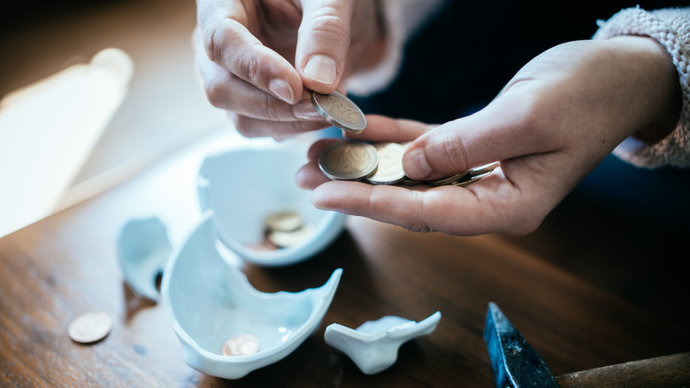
Input: Measure longest side of the coin held between fingers at (339, 112). Use inches.
Output: 1.0 inches
Input: Taking depth into account, what's the distance between the silver coin at (348, 160) and the ceramic piece on table at (233, 308)? Use inches.
Output: 3.1 inches
Input: Depth estimate for the ceramic piece on table at (233, 308), please. Use inches.
Output: 9.1 inches
Input: How long does the silver coin at (348, 160) measure from end to end? Use inches.
Output: 1.0 inches
